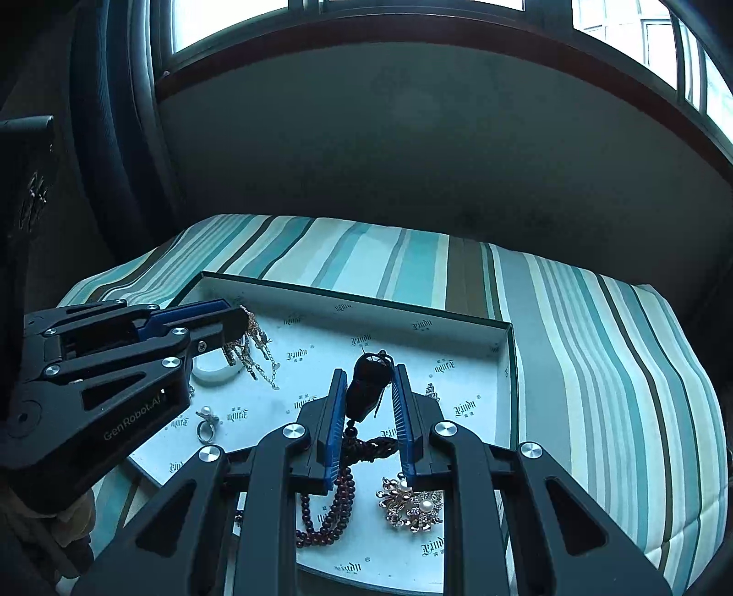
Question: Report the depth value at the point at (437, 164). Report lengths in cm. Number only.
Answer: 53.5

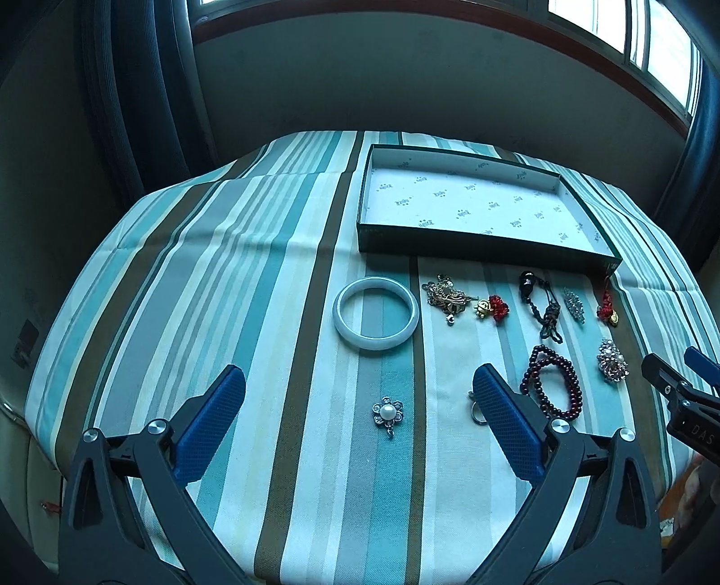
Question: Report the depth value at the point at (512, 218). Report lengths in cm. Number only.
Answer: 31.3

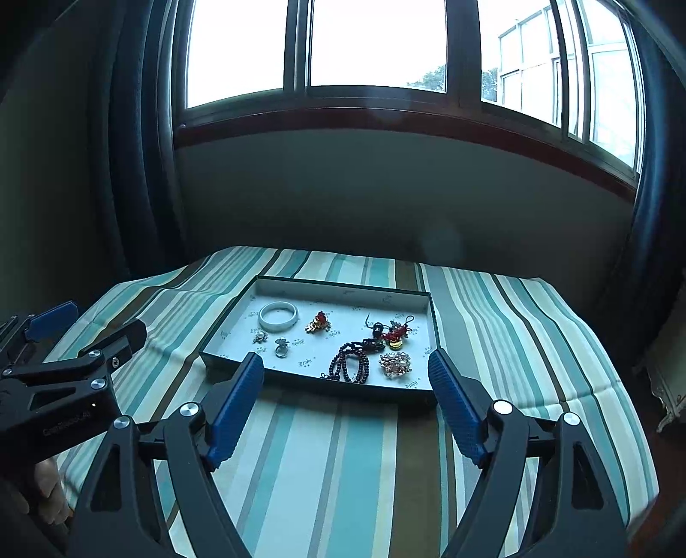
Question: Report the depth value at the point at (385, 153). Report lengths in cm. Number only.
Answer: 71.9

